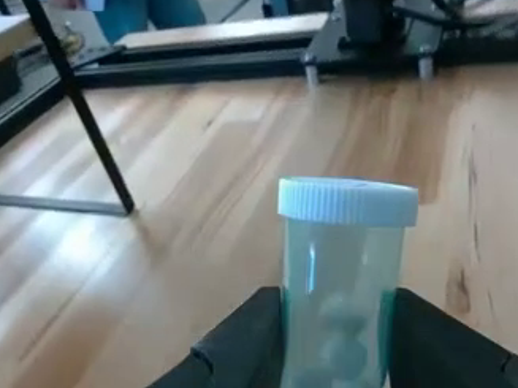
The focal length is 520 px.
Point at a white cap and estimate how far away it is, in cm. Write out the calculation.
Position in the image: (331, 201)
Opposite edges: (280, 198), (417, 205)
Apparent size = √((417 − 280)² + (205 − 198)²) = 137 px
True size ≈ 2.5 cm
Depth = focal length × true size ÷ apparent size = 520 × 2.5 ÷ 137 = 9.5 cm
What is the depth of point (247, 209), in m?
0.357
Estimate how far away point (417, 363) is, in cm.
8.5
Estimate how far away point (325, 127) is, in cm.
42.7
